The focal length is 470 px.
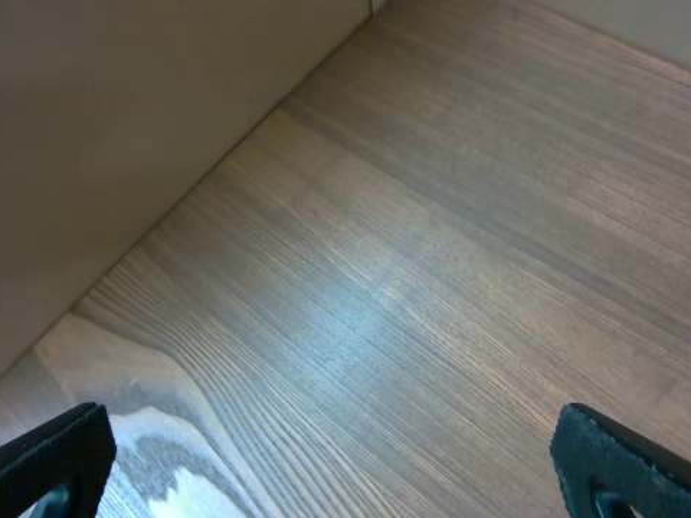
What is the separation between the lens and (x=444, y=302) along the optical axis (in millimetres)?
428

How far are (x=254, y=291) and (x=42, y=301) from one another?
8.30 inches

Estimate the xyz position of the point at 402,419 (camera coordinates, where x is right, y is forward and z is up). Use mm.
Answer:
(48, 395, -136)

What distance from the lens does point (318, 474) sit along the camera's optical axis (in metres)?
0.389

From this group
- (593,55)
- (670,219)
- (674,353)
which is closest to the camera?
(674,353)

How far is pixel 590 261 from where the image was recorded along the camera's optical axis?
420 mm

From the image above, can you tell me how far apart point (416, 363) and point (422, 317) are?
0.138 feet

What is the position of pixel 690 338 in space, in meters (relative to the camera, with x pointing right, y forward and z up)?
(0.282, 0.383, -0.065)

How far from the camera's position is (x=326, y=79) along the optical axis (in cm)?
55.5

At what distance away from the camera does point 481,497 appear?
1.193 feet

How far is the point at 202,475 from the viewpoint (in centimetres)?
40.3

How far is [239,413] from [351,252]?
0.183 metres

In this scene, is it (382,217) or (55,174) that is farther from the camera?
(382,217)

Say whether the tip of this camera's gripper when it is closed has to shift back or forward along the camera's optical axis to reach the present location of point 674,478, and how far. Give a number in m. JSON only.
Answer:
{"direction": "back", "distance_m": 0.031}

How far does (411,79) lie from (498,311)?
11.18 inches

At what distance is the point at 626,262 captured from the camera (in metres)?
0.414

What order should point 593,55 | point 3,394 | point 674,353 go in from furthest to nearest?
point 593,55 > point 3,394 > point 674,353

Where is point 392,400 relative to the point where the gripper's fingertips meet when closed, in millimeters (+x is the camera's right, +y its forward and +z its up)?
(43, 307, -88)

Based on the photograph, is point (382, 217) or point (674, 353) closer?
point (674, 353)

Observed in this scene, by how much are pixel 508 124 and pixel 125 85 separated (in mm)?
371

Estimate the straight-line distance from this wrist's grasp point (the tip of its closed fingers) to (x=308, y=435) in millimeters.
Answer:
330

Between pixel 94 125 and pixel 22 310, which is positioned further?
pixel 22 310

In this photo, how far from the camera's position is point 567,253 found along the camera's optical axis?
42.6 cm

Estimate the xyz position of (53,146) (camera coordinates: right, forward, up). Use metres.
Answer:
(-0.240, 0.378, 0.093)

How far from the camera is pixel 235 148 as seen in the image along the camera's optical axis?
53.6 centimetres

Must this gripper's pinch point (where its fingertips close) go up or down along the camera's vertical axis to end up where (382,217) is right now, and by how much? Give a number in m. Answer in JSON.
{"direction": "up", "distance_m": 0.075}

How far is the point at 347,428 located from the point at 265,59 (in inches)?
15.05
